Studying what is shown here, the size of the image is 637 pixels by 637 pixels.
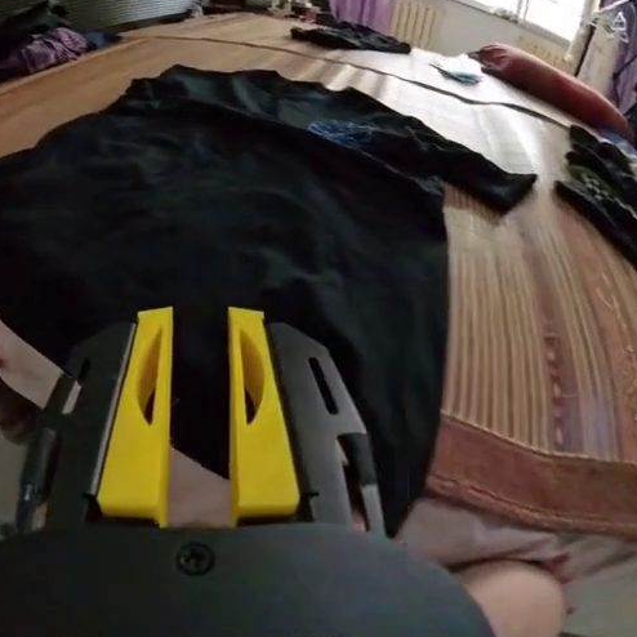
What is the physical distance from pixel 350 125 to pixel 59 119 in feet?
2.08

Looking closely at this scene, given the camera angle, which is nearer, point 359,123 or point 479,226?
point 479,226

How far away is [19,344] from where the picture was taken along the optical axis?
0.32 metres

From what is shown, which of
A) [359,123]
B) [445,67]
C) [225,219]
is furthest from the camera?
[445,67]

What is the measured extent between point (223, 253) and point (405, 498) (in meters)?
0.30

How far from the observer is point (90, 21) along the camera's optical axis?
118.8cm

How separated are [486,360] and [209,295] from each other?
0.31m

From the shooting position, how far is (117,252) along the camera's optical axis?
1.143ft

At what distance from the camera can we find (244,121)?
59.9 cm

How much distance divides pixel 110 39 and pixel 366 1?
430.4 centimetres

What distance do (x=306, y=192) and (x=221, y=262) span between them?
0.19 metres

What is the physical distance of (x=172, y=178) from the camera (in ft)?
1.49

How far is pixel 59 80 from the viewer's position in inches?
27.20

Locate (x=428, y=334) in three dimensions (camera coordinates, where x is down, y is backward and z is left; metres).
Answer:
(0.018, -0.386, -0.117)

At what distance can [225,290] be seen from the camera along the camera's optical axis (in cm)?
36.1

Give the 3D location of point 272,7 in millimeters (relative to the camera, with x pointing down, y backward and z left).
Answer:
(-2335, -2115, 166)

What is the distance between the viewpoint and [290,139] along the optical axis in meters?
0.59

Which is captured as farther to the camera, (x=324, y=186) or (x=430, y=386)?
(x=324, y=186)

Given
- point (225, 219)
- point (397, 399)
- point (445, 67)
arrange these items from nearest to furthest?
point (397, 399), point (225, 219), point (445, 67)

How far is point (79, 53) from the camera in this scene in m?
0.84

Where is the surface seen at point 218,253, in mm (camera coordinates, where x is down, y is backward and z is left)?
(-73, -388, 110)

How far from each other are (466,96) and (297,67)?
608 millimetres

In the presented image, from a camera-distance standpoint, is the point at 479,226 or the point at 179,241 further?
the point at 479,226
